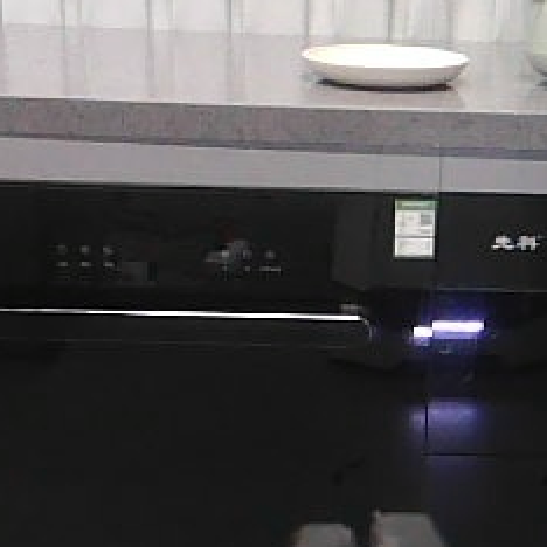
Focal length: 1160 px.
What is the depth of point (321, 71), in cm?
130.2
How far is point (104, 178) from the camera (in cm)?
121.5
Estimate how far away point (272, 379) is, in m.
1.29
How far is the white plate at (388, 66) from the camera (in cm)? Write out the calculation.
Physical span ≈ 17.3 cm
Opposite edges: (309, 66), (464, 66)
Apparent span = 464 - 309 = 155 px
Depth = focal length × physical span / apparent span = 1160 × 17.3 / 155 = 129.5 cm
